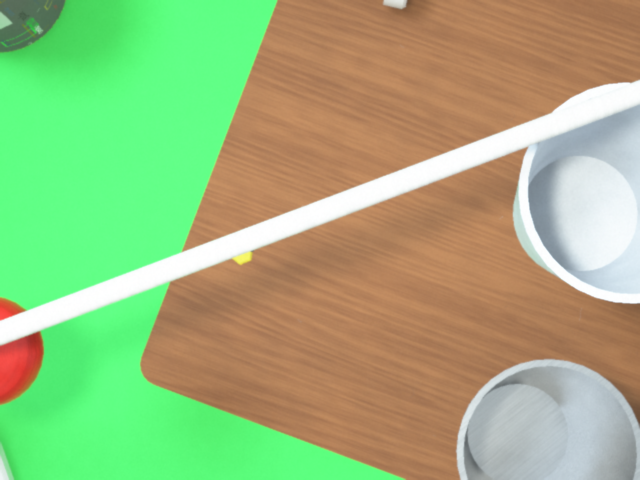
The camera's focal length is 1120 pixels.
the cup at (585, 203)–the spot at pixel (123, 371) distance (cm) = 25.8
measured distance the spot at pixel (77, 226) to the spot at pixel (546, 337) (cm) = 25.6
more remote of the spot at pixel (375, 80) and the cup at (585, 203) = spot at pixel (375, 80)
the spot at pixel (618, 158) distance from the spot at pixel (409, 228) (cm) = 14.8
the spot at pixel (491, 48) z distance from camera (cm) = 60.5
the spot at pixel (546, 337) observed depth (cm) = 59.3
